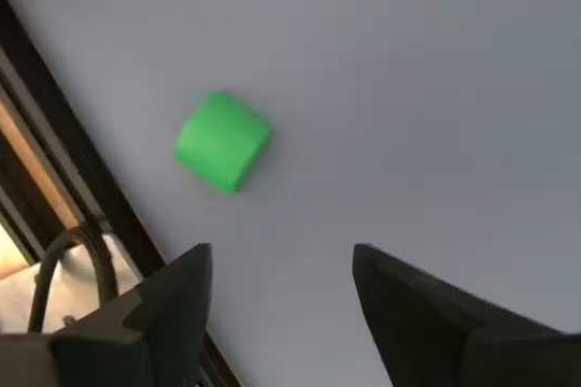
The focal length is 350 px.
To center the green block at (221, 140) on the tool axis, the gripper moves 2.5cm to the left and 2.6cm up.
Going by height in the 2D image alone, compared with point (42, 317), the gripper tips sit higher.
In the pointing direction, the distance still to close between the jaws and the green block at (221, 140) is 5.6cm.
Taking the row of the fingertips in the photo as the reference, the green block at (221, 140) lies above it.
